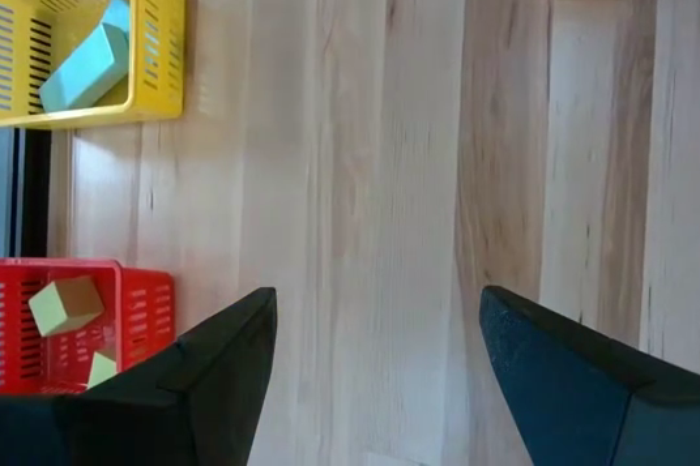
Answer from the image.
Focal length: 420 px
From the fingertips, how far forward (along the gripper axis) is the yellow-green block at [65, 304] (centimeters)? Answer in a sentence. The yellow-green block at [65, 304] lies ahead of the gripper tips, along the gripper axis, by 15.8 cm.
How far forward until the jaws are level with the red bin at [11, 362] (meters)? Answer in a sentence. Depth-wise, along the approach, the red bin at [11, 362] lies in front of the fingers by 0.164 m.
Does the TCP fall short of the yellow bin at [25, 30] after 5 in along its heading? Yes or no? Yes.
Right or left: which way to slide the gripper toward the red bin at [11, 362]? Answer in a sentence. To reach the red bin at [11, 362], the hand has to go left.
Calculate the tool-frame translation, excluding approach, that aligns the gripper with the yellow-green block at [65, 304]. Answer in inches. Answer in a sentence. The sideways and vertical offset from the gripper's axis to the yellow-green block at [65, 304] is 8.0 in left and 3.5 in down.
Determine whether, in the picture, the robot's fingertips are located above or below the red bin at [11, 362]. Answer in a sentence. In the picture, the robot's fingertips are above the red bin at [11, 362].
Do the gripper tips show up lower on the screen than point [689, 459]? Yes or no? No.
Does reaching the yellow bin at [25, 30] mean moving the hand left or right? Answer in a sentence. To grasp the yellow bin at [25, 30], the jaws have to slide left.
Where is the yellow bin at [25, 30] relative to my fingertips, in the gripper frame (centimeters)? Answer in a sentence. The hand-frame displacement from the fingertips to the yellow bin at [25, 30] is 25.2 cm left, 9.3 cm up and 25.1 cm forward.
